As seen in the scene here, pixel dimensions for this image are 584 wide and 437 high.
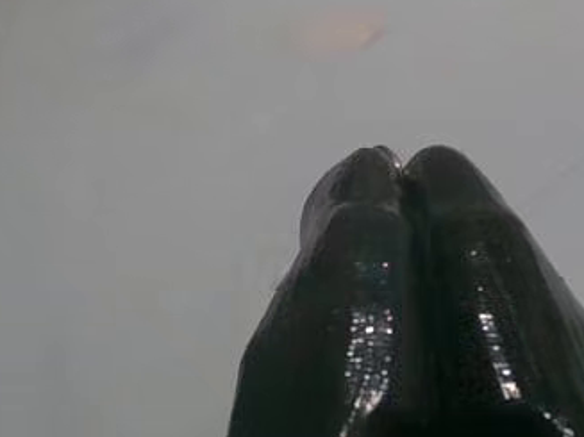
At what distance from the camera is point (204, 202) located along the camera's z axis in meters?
0.259

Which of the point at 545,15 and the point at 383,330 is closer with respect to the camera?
the point at 383,330

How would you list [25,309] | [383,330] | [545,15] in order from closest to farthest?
[383,330]
[25,309]
[545,15]

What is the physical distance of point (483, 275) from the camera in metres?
0.066

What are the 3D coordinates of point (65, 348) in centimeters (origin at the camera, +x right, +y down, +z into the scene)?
(-6.3, 3.6, 21.3)

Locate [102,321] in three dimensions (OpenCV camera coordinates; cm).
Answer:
(-5.4, 2.9, 21.9)

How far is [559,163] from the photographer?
0.794 ft

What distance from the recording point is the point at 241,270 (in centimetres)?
22.6

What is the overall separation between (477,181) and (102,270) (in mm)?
175

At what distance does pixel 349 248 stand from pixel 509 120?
21.9 cm

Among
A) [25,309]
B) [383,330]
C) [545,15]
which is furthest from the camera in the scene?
[545,15]

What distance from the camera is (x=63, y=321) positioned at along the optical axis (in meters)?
0.223

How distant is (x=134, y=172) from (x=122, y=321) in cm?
8.4

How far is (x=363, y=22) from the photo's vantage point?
37.5 cm

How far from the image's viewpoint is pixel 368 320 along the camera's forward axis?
64 millimetres

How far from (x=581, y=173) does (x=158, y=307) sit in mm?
141

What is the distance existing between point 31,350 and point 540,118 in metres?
0.190

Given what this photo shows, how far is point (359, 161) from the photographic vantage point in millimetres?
95

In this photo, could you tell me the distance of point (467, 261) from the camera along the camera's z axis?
0.068 meters

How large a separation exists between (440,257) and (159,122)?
0.858 feet

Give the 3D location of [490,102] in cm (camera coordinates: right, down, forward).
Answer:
(8.0, -4.6, 28.5)

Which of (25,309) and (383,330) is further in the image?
(25,309)
